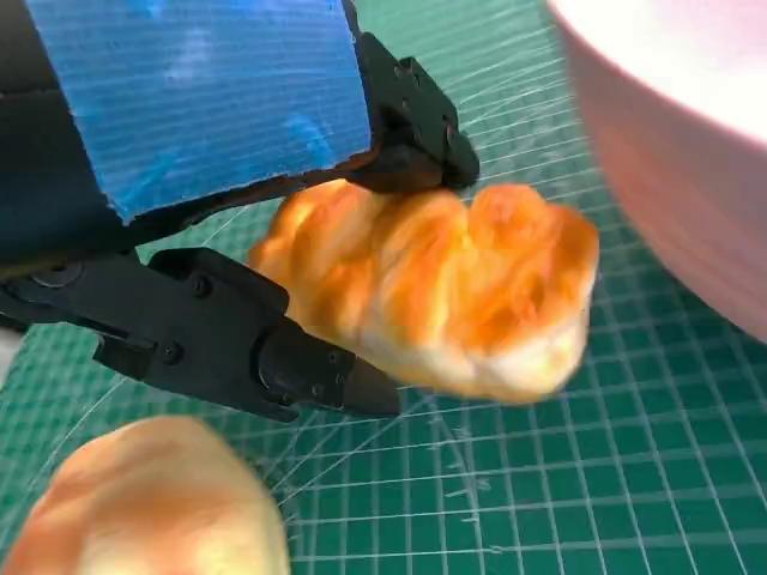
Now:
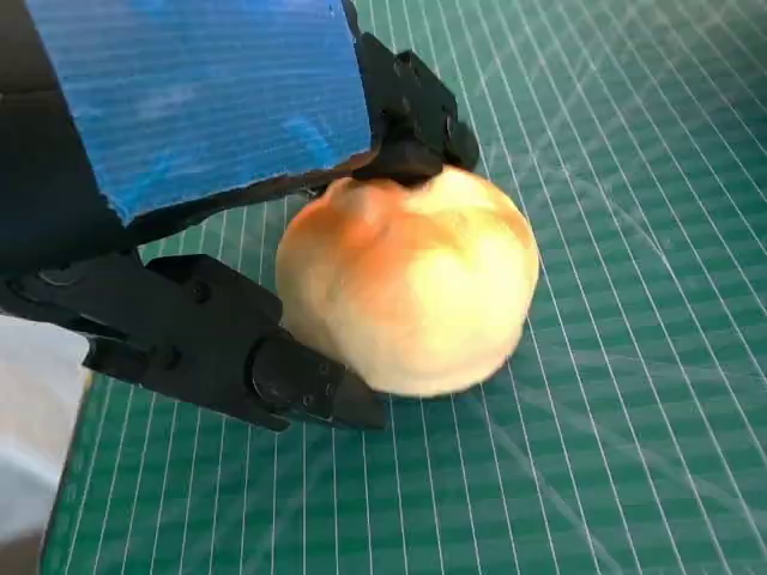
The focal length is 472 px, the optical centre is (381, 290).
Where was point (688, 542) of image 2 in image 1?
out of view
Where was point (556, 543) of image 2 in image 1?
out of view
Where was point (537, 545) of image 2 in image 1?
out of view
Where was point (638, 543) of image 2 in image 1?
out of view
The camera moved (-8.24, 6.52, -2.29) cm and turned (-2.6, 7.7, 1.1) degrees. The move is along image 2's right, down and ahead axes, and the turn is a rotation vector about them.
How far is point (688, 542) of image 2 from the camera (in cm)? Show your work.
Match in image 1: out of view, so can't triangulate
Depth by eye ~ 11.9 cm
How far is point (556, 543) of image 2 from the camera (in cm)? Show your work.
Match in image 1: out of view, so can't triangulate
Depth by eye ~ 12.5 cm
